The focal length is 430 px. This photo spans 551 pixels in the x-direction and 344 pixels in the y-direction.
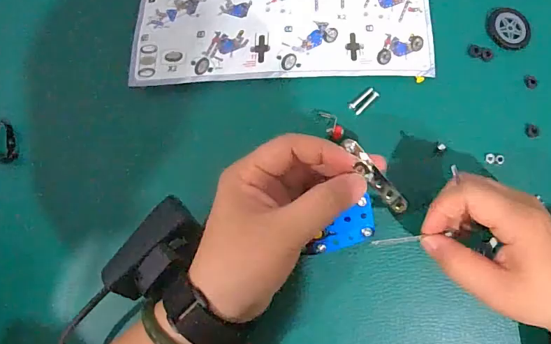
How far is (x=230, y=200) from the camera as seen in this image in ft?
0.774

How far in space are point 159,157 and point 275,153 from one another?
102mm

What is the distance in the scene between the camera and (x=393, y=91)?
0.992 ft

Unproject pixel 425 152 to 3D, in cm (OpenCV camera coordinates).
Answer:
(10.7, -1.4, 29.5)

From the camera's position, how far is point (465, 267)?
22.7 cm

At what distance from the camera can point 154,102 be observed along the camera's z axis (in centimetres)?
30.9

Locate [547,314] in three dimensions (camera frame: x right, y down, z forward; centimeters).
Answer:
(15.5, 8.5, 20.4)

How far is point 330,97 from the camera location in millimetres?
305

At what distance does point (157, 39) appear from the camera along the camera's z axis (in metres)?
0.316

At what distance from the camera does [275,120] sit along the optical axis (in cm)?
30.3

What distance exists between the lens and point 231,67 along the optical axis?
30.9cm

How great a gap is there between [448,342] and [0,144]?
0.403 metres

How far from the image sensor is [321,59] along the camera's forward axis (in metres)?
0.303

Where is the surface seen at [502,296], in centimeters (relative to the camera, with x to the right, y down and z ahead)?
(12.7, 7.2, 21.3)
